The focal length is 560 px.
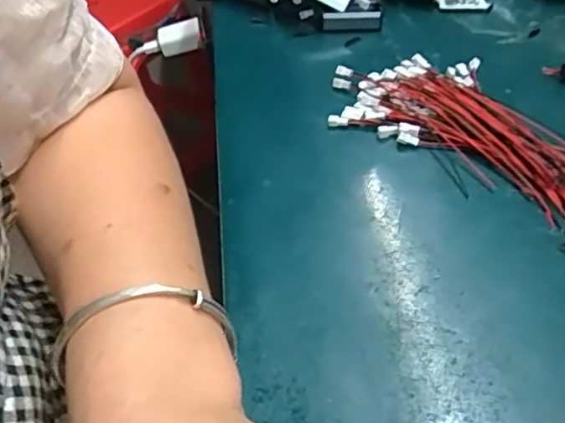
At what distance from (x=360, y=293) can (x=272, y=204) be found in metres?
0.08

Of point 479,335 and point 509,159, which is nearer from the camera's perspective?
point 479,335

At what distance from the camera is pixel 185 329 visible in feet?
0.65

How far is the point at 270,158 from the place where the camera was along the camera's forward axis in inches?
13.94

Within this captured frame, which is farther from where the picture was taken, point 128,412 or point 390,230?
point 390,230

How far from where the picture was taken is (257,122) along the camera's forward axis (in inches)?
15.35

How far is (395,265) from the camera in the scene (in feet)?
0.93

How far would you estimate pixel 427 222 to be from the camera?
0.31 meters

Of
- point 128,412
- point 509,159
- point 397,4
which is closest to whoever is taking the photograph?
point 128,412

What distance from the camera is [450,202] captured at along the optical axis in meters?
0.32

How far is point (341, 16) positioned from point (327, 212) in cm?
21.8

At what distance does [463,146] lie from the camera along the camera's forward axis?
0.34 metres

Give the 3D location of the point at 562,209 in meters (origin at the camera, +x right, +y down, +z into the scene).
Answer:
(0.152, -0.001, 0.297)

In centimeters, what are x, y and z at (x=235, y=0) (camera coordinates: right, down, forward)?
(-4.3, -19.1, 51.0)

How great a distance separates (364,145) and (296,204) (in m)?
0.07

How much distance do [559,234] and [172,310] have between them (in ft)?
0.67

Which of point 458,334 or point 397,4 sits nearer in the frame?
point 458,334

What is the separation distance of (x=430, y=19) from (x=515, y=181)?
8.73 inches

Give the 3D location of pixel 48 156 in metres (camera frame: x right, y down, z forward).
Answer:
(-0.105, -0.025, 0.258)

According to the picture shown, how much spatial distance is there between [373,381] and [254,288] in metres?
0.07

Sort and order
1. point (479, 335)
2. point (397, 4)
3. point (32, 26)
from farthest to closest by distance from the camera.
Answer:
point (397, 4) > point (479, 335) > point (32, 26)

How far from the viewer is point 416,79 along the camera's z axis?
0.39 metres

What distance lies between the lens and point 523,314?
257 mm
